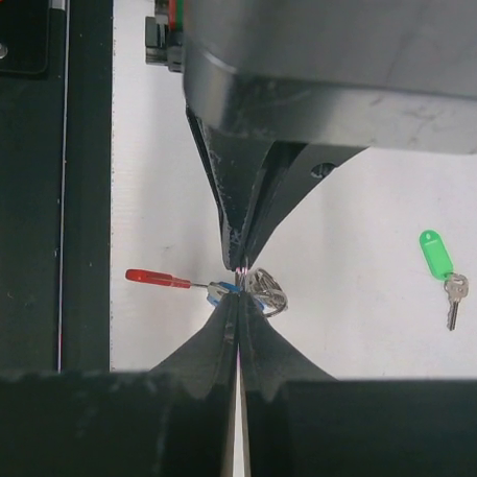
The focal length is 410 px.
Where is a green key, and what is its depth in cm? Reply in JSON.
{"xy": [435, 255], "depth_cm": 37.5}
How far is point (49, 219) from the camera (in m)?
0.30
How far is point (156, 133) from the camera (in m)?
0.34
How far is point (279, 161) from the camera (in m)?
0.13
